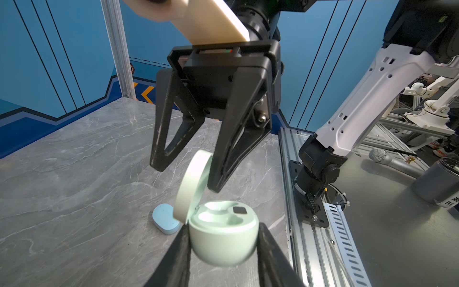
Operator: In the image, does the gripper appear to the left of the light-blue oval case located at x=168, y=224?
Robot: no
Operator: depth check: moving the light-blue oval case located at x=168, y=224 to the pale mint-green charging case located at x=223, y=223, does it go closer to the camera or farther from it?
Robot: closer
